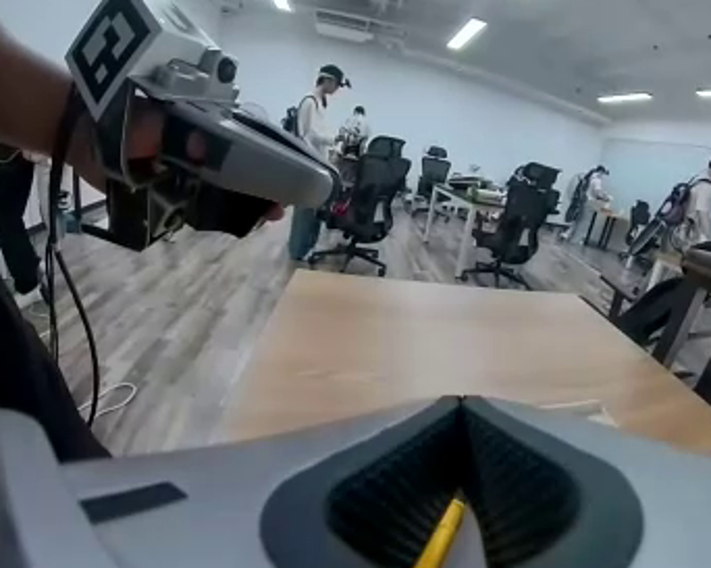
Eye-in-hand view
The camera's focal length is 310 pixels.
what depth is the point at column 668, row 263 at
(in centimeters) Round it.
Roughly 146 cm.
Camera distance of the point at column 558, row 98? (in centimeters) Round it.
Around 437 cm.
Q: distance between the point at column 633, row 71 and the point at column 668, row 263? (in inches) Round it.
My estimate is 185 in.
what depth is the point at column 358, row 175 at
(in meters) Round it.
Depth: 2.33 m.
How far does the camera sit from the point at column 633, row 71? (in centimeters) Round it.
322 cm from the camera.
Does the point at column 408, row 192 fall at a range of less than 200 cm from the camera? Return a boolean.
False
